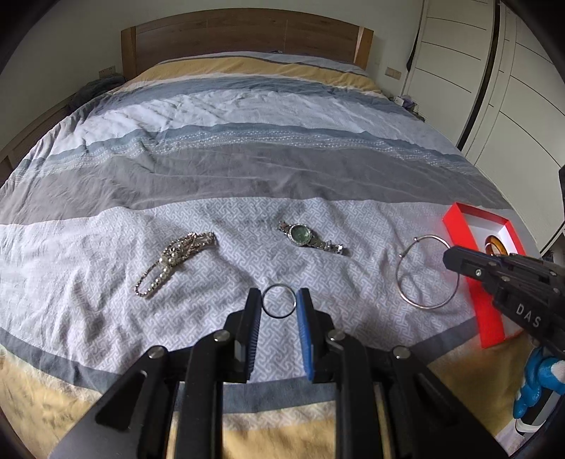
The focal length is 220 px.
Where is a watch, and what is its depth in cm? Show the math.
Position in the image: (299, 233)
Edge pixels: (279, 223), (334, 253)
Span in the image = √((334 − 279)² + (253 − 223)²) = 63 px
Real span ≈ 6.3 cm
Distance = focal length × real span / span in the image = 220 × 6.3 / 63 = 22.0 cm
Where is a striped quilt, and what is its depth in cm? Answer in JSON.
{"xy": [228, 144], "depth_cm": 32.3}
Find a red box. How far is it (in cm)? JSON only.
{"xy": [463, 222], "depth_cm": 21.1}
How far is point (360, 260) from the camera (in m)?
0.208
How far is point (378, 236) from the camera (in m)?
0.228
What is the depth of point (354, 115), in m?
0.538
